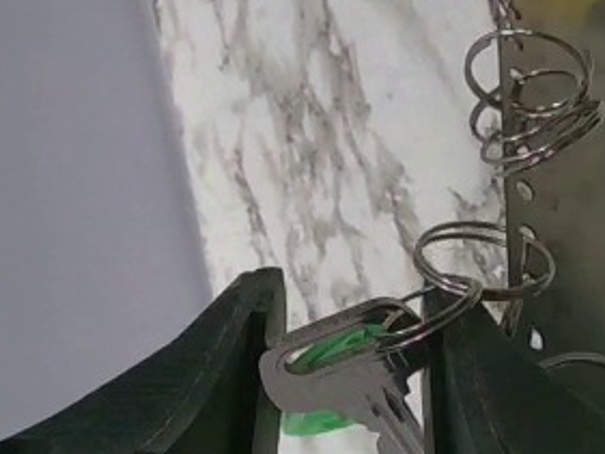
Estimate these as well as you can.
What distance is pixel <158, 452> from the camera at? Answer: 7.4 centimeters.
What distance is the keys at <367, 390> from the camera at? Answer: 12.3 centimeters.
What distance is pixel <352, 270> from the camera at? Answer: 59.4 centimeters.
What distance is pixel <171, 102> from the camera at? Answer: 73.2 centimeters.
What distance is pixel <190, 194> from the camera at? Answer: 73.6 centimeters.
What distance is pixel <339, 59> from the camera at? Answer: 56.2 centimeters.
